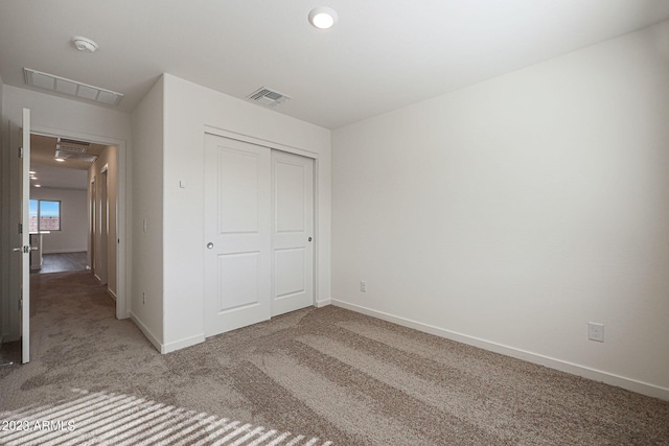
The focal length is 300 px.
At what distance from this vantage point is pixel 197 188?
2.88 metres

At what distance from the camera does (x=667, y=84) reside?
6.50 ft

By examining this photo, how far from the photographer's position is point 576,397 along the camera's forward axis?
2.02 meters

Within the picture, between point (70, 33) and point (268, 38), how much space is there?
1392 millimetres

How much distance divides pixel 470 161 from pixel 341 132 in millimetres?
1879

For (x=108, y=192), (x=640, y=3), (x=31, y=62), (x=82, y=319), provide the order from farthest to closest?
(x=108, y=192)
(x=82, y=319)
(x=31, y=62)
(x=640, y=3)

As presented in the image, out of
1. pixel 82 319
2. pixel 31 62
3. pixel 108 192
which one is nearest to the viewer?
pixel 31 62

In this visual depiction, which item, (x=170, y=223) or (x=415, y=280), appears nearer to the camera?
(x=170, y=223)

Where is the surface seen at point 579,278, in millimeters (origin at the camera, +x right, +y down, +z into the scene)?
(1896, 429, 2311)

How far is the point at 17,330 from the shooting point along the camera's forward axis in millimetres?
2980

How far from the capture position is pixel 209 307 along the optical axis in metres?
3.04

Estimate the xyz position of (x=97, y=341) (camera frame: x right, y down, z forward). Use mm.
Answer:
(-2310, 1153, 2914)

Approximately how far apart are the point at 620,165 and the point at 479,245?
3.79 feet

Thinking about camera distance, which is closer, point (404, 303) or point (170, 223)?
point (170, 223)

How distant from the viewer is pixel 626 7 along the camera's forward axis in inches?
73.7

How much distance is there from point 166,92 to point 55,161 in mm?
5182

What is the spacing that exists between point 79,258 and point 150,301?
884 centimetres

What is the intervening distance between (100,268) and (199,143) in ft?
14.8

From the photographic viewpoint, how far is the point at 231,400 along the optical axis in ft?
6.42

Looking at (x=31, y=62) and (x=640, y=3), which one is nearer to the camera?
(x=640, y=3)

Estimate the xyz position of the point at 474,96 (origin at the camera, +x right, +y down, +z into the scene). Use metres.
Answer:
(1.34, -1.21, 2.86)

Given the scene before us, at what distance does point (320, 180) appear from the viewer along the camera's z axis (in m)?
4.15

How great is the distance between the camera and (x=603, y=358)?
7.23ft
